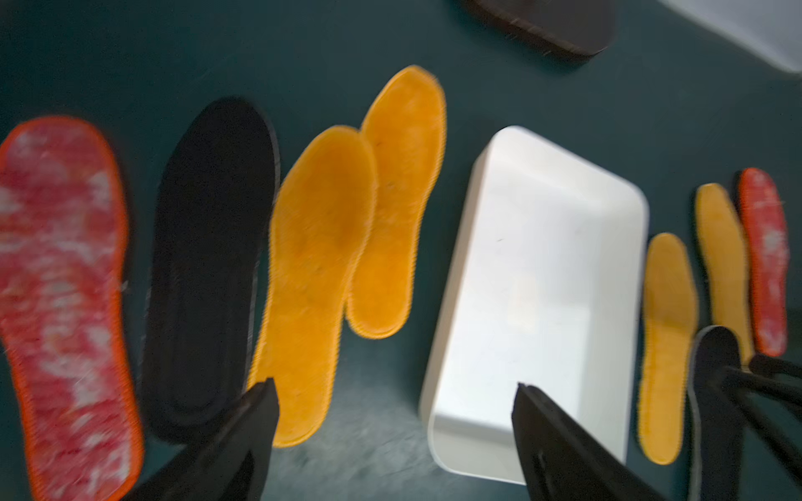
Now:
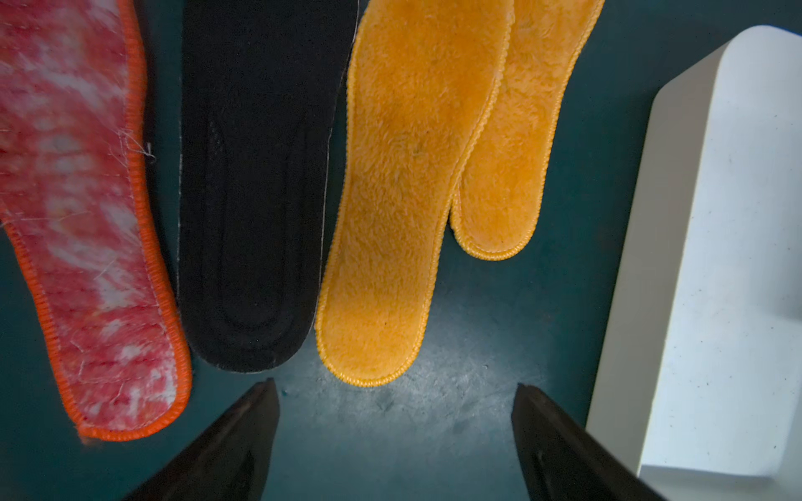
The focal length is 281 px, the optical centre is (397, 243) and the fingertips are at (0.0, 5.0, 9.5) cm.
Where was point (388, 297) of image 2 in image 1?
[300, 375]
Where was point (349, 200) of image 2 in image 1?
[270, 307]
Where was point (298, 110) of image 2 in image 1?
[234, 250]
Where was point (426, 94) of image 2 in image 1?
[323, 233]
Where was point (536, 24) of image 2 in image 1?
[396, 184]
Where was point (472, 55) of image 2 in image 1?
[352, 207]
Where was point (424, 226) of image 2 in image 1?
[326, 320]
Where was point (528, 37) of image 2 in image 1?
[392, 191]
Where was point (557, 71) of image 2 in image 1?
[412, 210]
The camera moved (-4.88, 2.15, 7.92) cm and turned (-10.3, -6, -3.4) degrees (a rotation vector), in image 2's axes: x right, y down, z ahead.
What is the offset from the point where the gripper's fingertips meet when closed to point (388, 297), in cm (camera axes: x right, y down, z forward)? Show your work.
Same point in image 1: (300, 375)
Lens distortion: small
Without the rotation = (300, 375) rotated by (10.3, 6, 3.4) degrees = (331, 310)
Parallax in x = 331 - 388 = -57 px
Pixels from centre = 331 - 397 = -66 px
Depth = (focal length * move right - pixels from centre * move ahead) / parallax = (281 * (-4.88) - (-66) * 7.92) / (-57) = (-1371.28 - (-522.72)) / (-57) = -848.56 / (-57) = 14.9 cm
Right of the camera ≈ -0.5 cm
Down from the camera ≈ 2.7 cm
From the fingertips = (right, down, depth) - fingertips = (-0.5, 2.7, 14.9) - (0.0, 5.0, 9.5) = (-0.5, -2.3, 5.4) cm
Would the fingertips close on that exact spot? no
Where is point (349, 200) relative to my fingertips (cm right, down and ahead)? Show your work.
Same point in image 1: (270, 307)
Lens distortion: small, but non-square pixels can throw off triangulation
Depth by eye ≈ 14.7 cm
Right of the camera = (x - centre x) * depth / focal length = (349 - 397) * 14.7 / 281 = -2.5 cm
Down from the camera = (y - centre y) * depth / focal length = (200 - 243) * 14.7 / 281 = -2.2 cm
From the fingertips = (right, down, depth) - fingertips = (-2.5, -2.2, 14.7) - (0.0, 5.0, 9.5) = (-2.5, -7.2, 5.2) cm
Would the fingertips close on that exact spot? no
